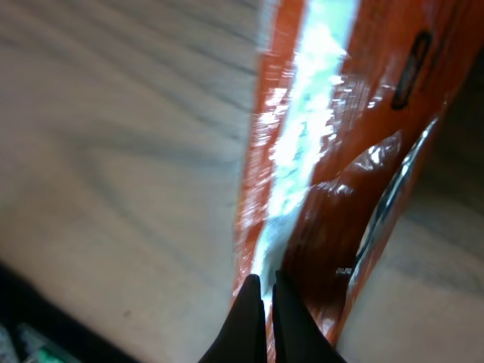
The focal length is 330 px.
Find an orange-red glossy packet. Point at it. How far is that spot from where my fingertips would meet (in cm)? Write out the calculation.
Where the fingertips would meet: at (259, 300), depth ≈ 9.5 cm
Orange-red glossy packet: at (365, 59), depth ≈ 7.4 cm
Forward = object depth − fingertip depth = 7.4 − 9.5 = -2.1 cm
Right of the fingertips ≈ 2.4 cm
Down from the fingertips ≈ -6.2 cm
Distance = √(forward² + right² + down²) = √((-2.1)² + 2.4² + (-6.2)²) = 7.0 cm
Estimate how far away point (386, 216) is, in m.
0.093
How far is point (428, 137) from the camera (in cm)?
7.9
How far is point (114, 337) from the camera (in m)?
0.219
